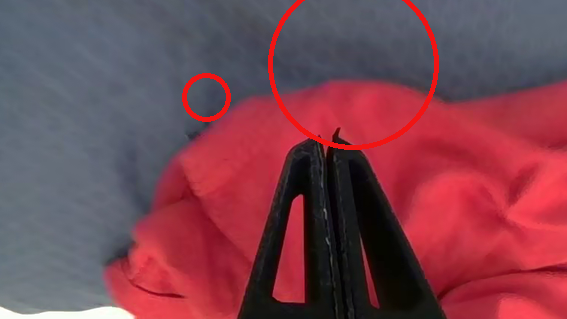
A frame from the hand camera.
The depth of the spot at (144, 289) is 17 centimetres.
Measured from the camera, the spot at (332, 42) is 17 centimetres away.
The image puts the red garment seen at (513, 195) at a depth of 16 centimetres.
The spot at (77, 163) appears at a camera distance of 16 centimetres.
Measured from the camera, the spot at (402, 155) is 16 centimetres away.
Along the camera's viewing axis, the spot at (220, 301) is 15 centimetres out.
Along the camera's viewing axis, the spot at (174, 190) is 16 centimetres out.
